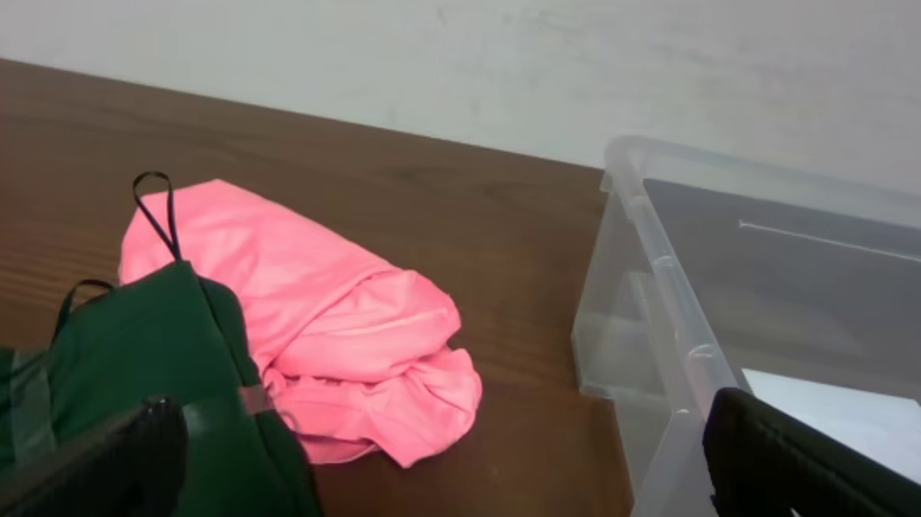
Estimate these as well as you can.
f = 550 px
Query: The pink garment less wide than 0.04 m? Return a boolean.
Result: False
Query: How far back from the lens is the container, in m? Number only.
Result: 0.37
